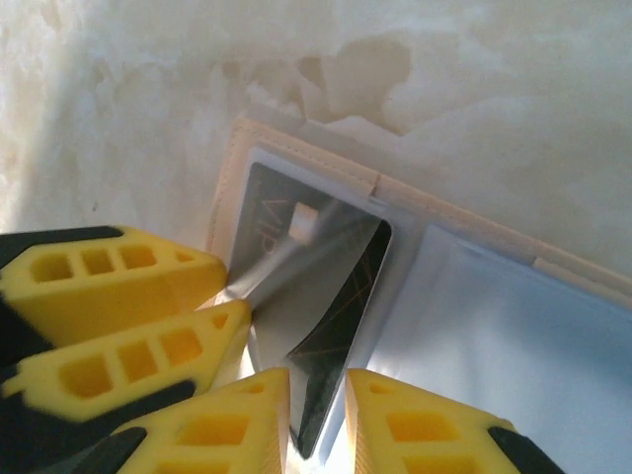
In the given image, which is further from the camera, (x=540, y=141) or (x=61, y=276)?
(x=61, y=276)

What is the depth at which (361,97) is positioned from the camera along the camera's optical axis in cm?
11.8

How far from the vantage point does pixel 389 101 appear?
0.113 m

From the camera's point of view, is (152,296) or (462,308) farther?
(152,296)

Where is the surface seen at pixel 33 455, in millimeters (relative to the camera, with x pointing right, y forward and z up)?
(-56, 76, -42)

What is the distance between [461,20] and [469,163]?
3.8cm

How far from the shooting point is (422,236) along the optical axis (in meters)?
0.110

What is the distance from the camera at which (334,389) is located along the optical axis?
12.1cm

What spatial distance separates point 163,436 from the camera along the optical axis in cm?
6.1

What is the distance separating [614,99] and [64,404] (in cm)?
13.8

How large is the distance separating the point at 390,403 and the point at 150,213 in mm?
145

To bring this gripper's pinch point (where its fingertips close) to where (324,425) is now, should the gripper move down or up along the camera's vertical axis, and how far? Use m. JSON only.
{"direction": "down", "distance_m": 0.024}

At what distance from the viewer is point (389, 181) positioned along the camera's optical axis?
0.375ft

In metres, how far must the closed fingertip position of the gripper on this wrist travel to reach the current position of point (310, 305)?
0.034

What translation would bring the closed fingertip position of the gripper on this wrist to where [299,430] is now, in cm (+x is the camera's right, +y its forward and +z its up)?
(-0.6, 3.6, -2.8)

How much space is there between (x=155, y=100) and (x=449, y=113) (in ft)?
0.428

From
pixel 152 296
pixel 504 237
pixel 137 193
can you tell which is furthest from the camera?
pixel 137 193

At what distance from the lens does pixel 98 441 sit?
0.081 metres

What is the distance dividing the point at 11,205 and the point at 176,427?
0.276 m

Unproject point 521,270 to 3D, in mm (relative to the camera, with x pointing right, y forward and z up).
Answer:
(51, 96, -7)

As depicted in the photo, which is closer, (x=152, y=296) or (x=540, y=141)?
(x=540, y=141)

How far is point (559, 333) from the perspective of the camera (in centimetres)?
9.2

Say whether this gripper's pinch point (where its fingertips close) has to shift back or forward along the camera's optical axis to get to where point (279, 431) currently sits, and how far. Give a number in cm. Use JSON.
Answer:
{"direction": "back", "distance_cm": 2.0}

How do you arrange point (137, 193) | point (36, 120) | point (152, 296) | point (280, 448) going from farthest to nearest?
point (36, 120)
point (137, 193)
point (152, 296)
point (280, 448)

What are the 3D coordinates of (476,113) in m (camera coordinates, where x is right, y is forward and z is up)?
(0.042, 0.100, 0.033)

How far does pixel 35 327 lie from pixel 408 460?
0.343 ft

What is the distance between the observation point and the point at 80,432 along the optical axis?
0.081 metres
